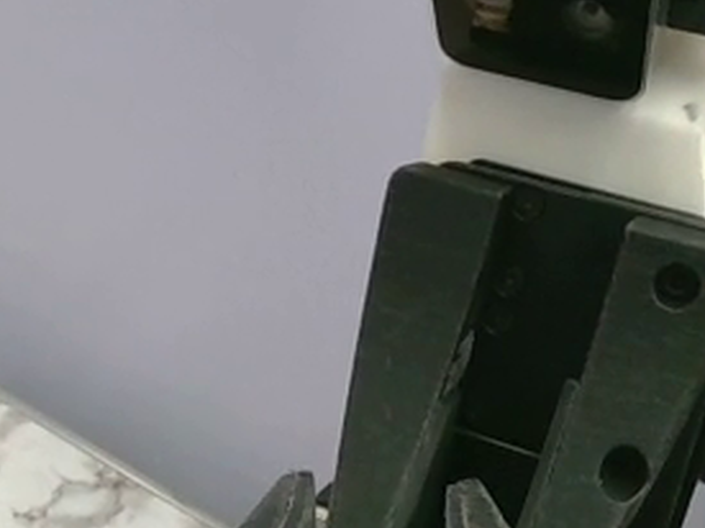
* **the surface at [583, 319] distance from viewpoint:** 186 millimeters
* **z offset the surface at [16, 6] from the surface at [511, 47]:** 513 millimeters
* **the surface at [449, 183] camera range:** 185 millimeters
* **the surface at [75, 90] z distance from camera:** 713 millimeters
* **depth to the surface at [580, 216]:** 184 millimeters
